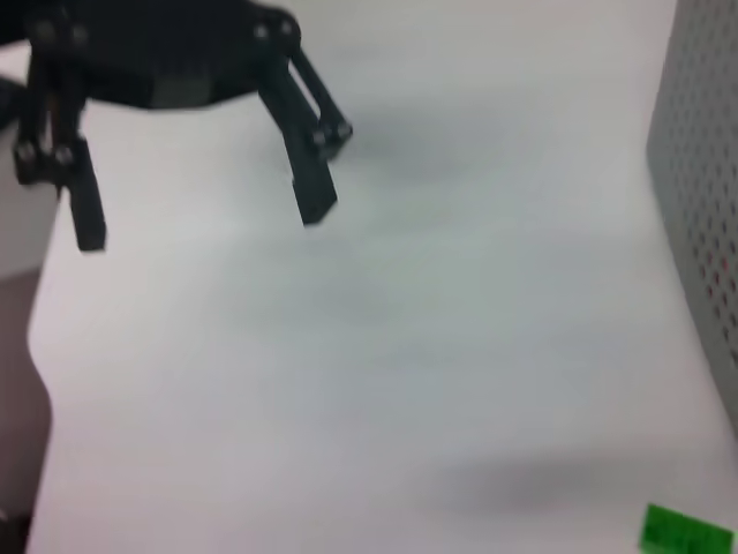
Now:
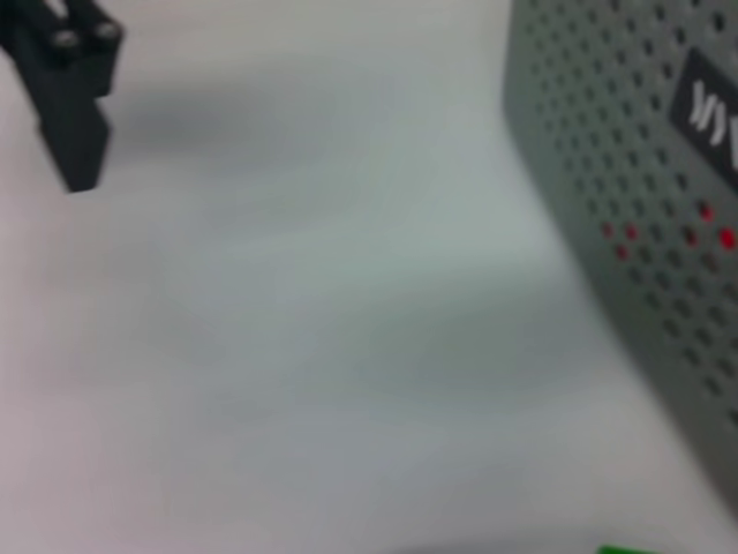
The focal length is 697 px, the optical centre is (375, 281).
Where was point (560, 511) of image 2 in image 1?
[638, 471]
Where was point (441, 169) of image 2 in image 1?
[587, 192]
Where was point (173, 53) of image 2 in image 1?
[382, 76]
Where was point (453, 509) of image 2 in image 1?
[558, 456]
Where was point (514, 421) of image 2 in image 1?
[614, 402]
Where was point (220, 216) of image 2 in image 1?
[409, 217]
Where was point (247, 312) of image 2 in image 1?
[423, 294]
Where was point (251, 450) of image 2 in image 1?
[419, 394]
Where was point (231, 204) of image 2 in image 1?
[417, 208]
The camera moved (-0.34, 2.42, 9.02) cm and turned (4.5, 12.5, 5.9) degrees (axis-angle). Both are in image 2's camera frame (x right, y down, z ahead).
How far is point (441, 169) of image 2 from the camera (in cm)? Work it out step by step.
Same point in image 1: (587, 192)
Lens distortion: small
Corrected for the turn = (587, 192) rotated by (-4.5, -12.5, -5.9) degrees = (421, 237)
Parallax in y = 237 − 169 = 68 px
Pixels from centre = 237 − 281 = -44 px
Depth = (focal length × move down − pixels from centre × move ahead) / parallax = (697 × 2.42 − (-44) × 9.02) / 68 = (1686.74 − (-396.88)) / 68 = 2083.62 / 68 = 30.6 cm
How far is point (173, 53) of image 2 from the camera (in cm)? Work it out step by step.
Same point in image 1: (382, 76)
Lens distortion: small
Corrected for the turn = (382, 76) rotated by (-4.5, -12.5, -5.9) degrees = (211, 138)
Parallax in y = 138 − 53 = 85 px
Pixels from centre = 138 − 281 = -143 px
Depth = (focal length × move down − pixels from centre × move ahead) / parallax = (697 × 2.42 − (-143) × 9.02) / 85 = (1686.74 − (-1289.86)) / 85 = 2976.6 / 85 = 35.0 cm
